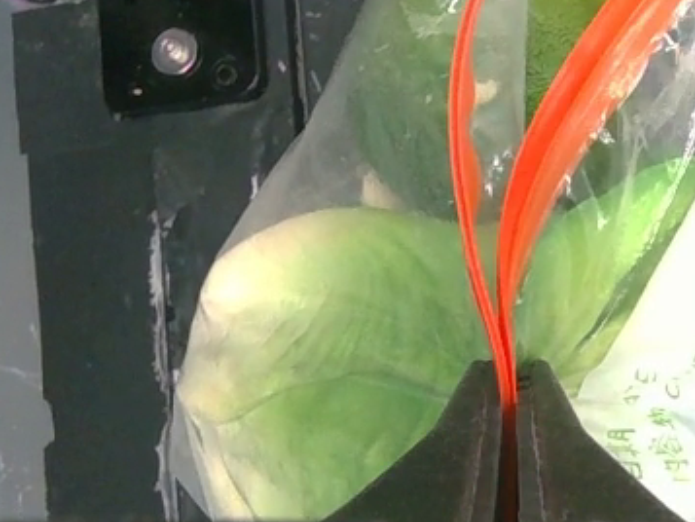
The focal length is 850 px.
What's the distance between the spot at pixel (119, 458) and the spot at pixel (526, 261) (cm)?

~28.3 cm

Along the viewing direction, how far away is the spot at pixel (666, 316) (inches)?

~5.5 in

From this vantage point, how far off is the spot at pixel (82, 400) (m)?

~0.378 m

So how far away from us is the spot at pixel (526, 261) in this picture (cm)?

~12.6 cm

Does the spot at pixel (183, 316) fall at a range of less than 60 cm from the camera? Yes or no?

yes

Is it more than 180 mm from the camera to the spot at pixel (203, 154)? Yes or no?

yes

